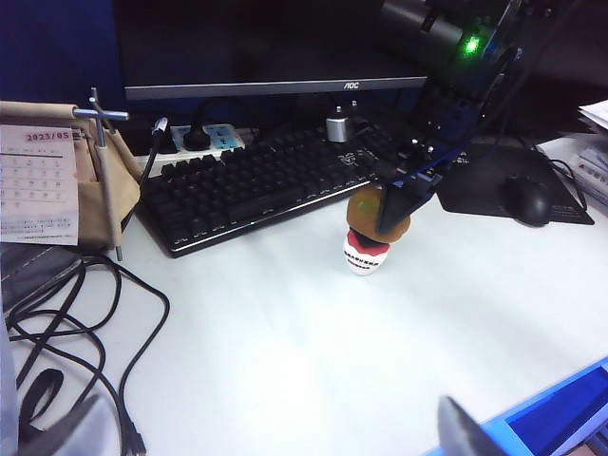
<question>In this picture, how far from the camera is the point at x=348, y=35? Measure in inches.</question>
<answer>23 inches.</answer>
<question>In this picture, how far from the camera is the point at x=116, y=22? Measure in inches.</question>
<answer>18 inches.</answer>
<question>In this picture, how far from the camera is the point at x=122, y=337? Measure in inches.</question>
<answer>16 inches.</answer>
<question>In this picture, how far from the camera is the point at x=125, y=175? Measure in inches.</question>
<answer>18 inches.</answer>
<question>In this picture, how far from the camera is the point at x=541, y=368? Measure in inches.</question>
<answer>18 inches.</answer>
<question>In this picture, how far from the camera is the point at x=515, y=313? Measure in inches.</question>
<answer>20 inches.</answer>
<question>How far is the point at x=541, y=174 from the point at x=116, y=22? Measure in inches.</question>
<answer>28 inches.</answer>
